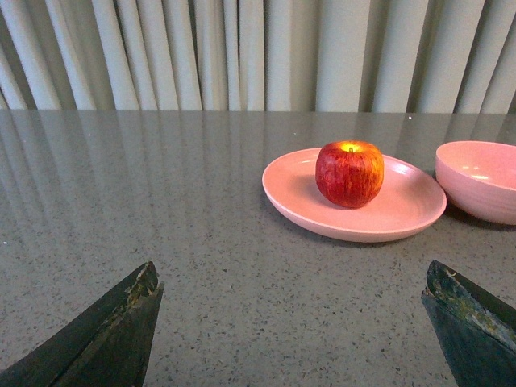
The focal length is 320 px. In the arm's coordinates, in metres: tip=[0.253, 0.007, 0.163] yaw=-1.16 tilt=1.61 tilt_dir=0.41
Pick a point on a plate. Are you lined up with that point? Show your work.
Plate: pixel (409, 203)
Going straight down, the gripper lands: below the picture
Gap right in the picture: about 0.164 m
Gap up in the picture: about 0.235 m
Picture right, in the arm's axes = (cos(yaw), sin(yaw)) = (cos(-1.16), sin(-1.16)) = (0.399, -0.917)
Picture up, in the arm's axes = (-sin(yaw), cos(yaw)) = (0.917, 0.399)
Move = gap right * picture right + gap up * picture up = 0.164 * (0.399, -0.917) + 0.235 * (0.917, 0.399) = (0.281, -0.057) m
New position = tip + move = (0.253, 0.007) + (0.281, -0.057) = (0.534, -0.050) m
Distance to move = sqrt(0.281^2 + (-0.057)^2) = 0.287 m
Lined up (within 0.02 m)? 0.287 >= 0.02, so no
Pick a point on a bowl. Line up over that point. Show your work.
Bowl: pixel (466, 163)
Going straight down, the gripper lands: below the picture
Gap right in the picture: about 0.249 m
Gap up in the picture: about 0.286 m
Picture right, in the arm's axes = (cos(yaw), sin(yaw)) = (cos(-1.16), sin(-1.16)) = (0.399, -0.917)
Picture up, in the arm's axes = (-sin(yaw), cos(yaw)) = (0.917, 0.399)
Move = gap right * picture right + gap up * picture up = 0.249 * (0.399, -0.917) + 0.286 * (0.917, 0.399) = (0.362, -0.114) m
New position = tip + move = (0.253, 0.007) + (0.362, -0.114) = (0.615, -0.107) m
Distance to move = sqrt(0.362^2 + (-0.114)^2) = 0.380 m
Lined up to begin with (within 0.02 m)? 0.380 >= 0.02, so no
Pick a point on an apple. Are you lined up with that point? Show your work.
Apple: pixel (348, 165)
Going straight down, the gripper lands: below the picture
Gap right in the picture: about 0.081 m
Gap up in the picture: about 0.211 m
Picture right, in the arm's axes = (cos(yaw), sin(yaw)) = (cos(-1.16), sin(-1.16)) = (0.399, -0.917)
Picture up, in the arm's axes = (-sin(yaw), cos(yaw)) = (0.917, 0.399)
Move = gap right * picture right + gap up * picture up = 0.081 * (0.399, -0.917) + 0.211 * (0.917, 0.399) = (0.226, 0.010) m
New position = tip + move = (0.253, 0.007) + (0.226, 0.010) = (0.479, 0.017) m
Distance to move = sqrt(0.226^2 + 0.010^2) = 0.226 m
Lined up (within 0.02 m)? 0.226 >= 0.02, so no
